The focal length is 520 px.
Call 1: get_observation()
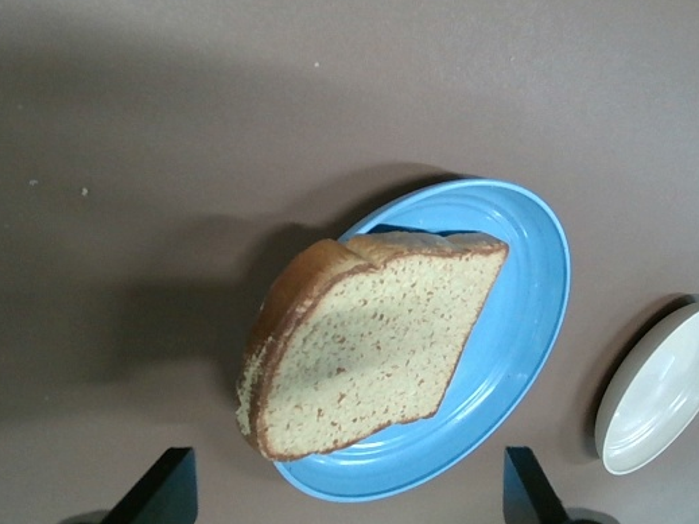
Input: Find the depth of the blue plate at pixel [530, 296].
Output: 32.4 cm.
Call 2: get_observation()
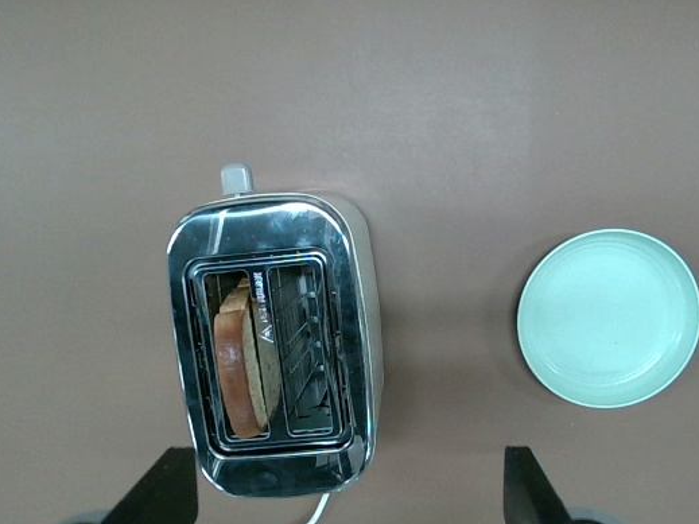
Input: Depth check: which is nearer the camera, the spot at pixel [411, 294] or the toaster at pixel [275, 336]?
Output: The toaster at pixel [275, 336].
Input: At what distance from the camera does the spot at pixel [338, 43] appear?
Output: 56.2 cm.
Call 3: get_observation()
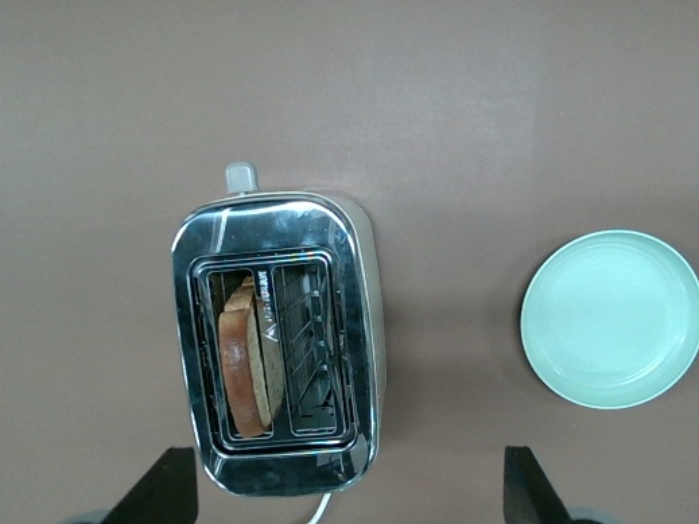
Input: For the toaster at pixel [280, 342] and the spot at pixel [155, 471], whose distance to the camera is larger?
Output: The toaster at pixel [280, 342].
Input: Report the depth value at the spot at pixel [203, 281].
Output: 42.0 cm.
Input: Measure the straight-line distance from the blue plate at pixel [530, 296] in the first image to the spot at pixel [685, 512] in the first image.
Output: 81.1 cm.
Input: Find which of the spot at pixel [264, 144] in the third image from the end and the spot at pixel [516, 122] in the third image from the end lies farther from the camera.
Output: The spot at pixel [516, 122] in the third image from the end.
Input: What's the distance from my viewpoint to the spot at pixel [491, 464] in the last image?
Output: 60.2 cm.
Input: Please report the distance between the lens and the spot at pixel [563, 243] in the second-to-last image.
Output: 56.1 cm.
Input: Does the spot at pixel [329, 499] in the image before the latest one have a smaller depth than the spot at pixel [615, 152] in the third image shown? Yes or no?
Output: No.
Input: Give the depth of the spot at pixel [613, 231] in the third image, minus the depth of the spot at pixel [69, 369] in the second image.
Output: -11.1 cm.
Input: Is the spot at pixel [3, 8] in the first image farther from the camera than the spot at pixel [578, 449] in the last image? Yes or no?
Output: No.
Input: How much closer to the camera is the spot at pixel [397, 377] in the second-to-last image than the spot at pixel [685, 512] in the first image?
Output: 24.8 cm.
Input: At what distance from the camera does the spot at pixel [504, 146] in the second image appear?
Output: 55.6 cm.
